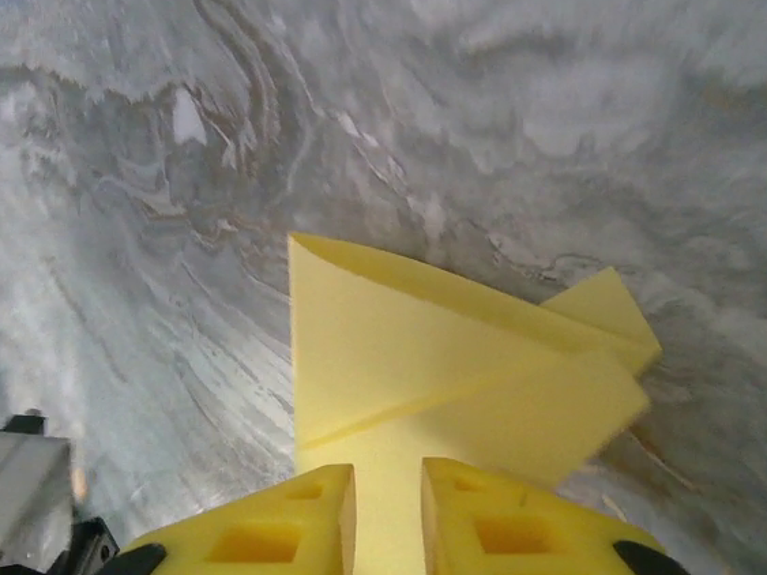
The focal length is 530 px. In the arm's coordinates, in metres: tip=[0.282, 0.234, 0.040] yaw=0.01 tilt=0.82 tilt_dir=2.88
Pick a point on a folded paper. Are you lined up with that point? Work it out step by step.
Folded paper: at (450, 368)
Where the gripper would land if it went straight down: (488, 425)
Gap right in the picture ≈ -0.009 m
Gap up in the picture ≈ 0.011 m
Picture right, in the arm's axes = (cos(yaw), sin(yaw)) = (cos(0.01), sin(0.01)) = (1.000, 0.010)
Picture up, in the arm's axes = (-sin(yaw), cos(yaw)) = (-0.010, 1.000)
Move = gap right · picture right + gap up · picture up = -0.009 · (1.000, 0.010) + 0.011 · (-0.010, 1.000) = (-0.009, 0.011) m
Target = tip + move = (0.282, 0.234) + (-0.009, 0.011) = (0.273, 0.245) m
Length of the move = √((-0.009)² + 0.011²) = 0.014 m
Lined up (within 0.02 m)? 0.014 < 0.02, so yes
